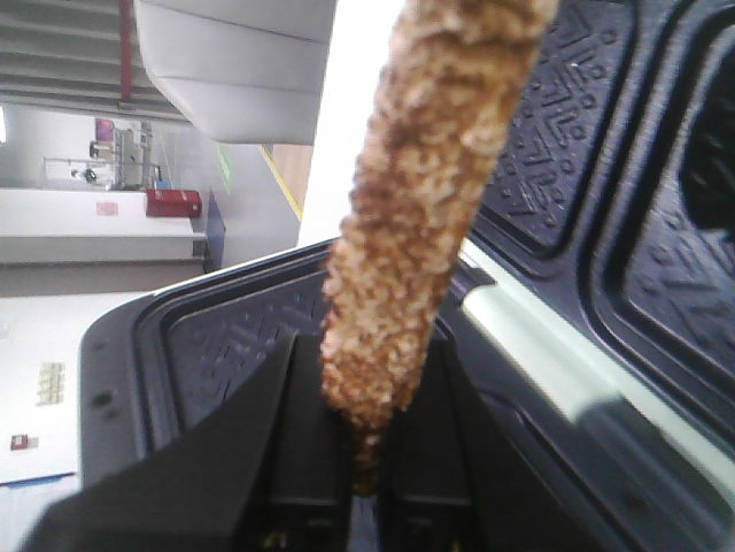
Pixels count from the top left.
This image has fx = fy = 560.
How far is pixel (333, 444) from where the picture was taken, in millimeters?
83 mm
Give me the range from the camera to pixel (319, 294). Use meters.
0.286 m
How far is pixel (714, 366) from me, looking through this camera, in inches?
7.2 in
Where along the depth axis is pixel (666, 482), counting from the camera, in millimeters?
181 mm
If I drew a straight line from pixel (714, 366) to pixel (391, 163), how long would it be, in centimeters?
16.3 cm
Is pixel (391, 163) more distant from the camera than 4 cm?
yes
